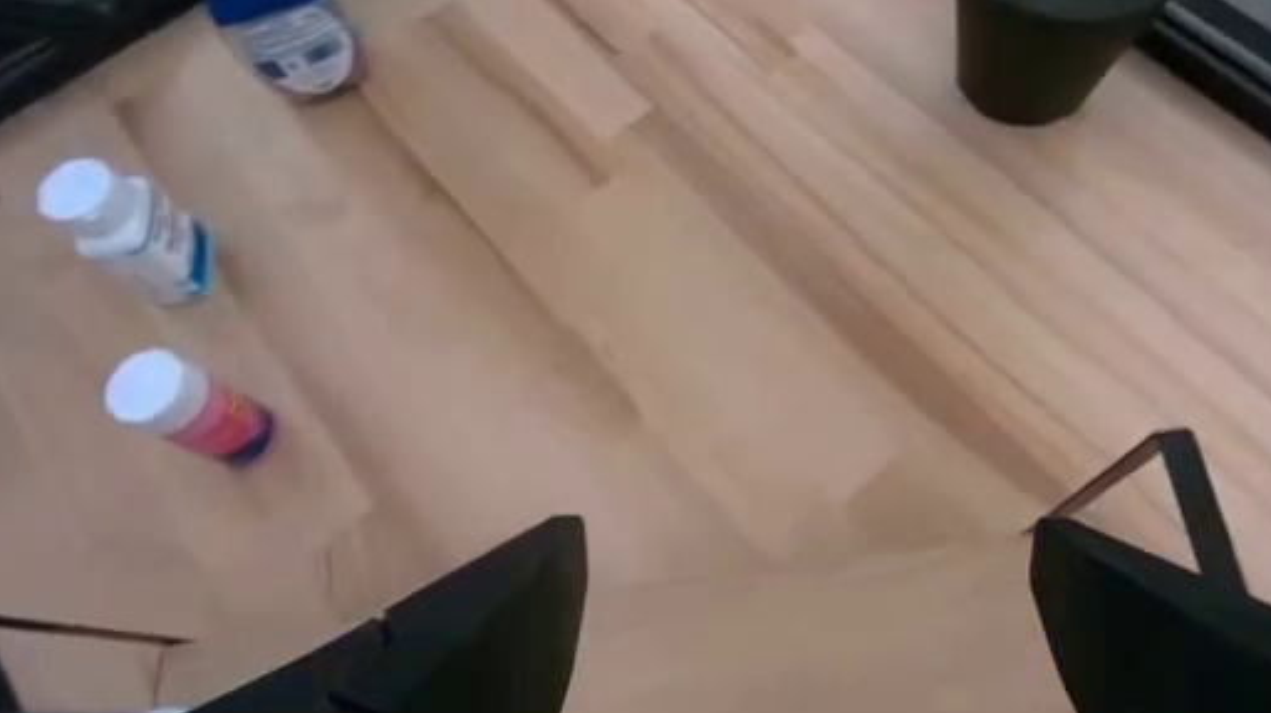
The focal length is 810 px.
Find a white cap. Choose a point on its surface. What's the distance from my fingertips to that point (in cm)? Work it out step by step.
Where the fingertips would meet: pixel (820, 547), depth ~ 10.9 cm
White cap: pixel (157, 389), depth ~ 37.6 cm
Forward = object depth - fingertip depth = 37.6 - 10.9 = 26.7 cm
Right of the fingertips ~ -28.6 cm
Down from the fingertips ~ -2.8 cm
Straight-line distance = sqrt(forward**2 + right**2 + down**2) = sqrt(26.7**2 + (-28.6)**2 + (-2.8)**2) = 39.2 cm
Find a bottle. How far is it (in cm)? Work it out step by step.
Position in the image: (139, 238)
Edge pixels: (106, 265), (154, 189)
Span in pixels = sqrt((154 - 106)**2 + (265 - 189)**2) = 90 px
True span ~ 4.8 cm
Distance from the camera = focal length * true span / span in pixels = 810 * 4.8 / 90 = 43.2 cm
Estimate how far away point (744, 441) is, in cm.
42.7
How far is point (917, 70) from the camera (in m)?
0.509
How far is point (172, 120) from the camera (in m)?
0.539
